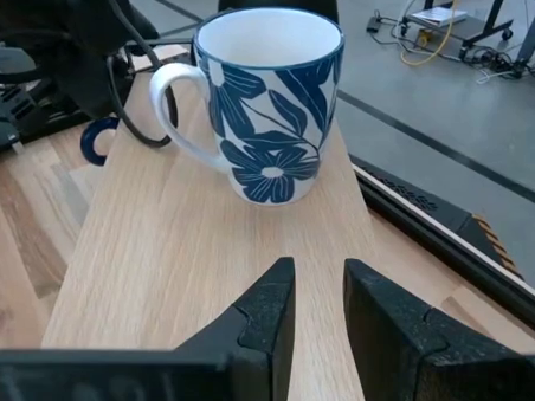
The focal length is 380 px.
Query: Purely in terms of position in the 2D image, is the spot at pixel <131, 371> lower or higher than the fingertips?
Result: In the 2D image, the spot at pixel <131, 371> appears lower than the fingertips.
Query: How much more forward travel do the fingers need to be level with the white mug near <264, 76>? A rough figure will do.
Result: 9 centimeters forward.
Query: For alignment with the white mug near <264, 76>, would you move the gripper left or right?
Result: From what I can see, left.
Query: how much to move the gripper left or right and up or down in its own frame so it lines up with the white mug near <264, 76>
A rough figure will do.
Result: Shift 2 centimeters left and 5 centimeters up.
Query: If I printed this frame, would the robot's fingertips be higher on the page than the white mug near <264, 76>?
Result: No.
